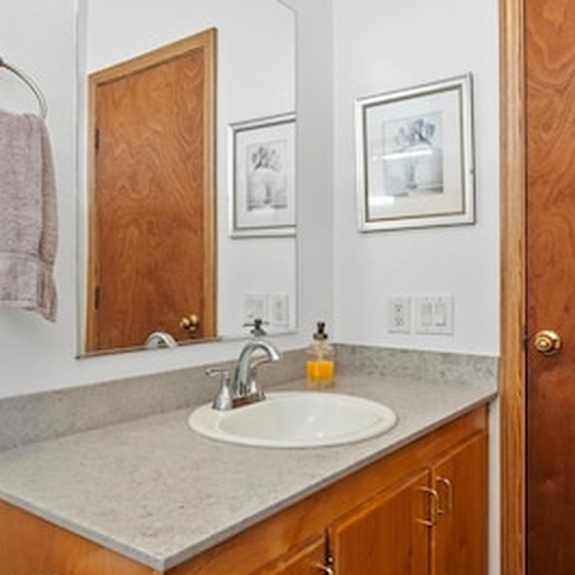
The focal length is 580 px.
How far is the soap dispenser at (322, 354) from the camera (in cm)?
173.2
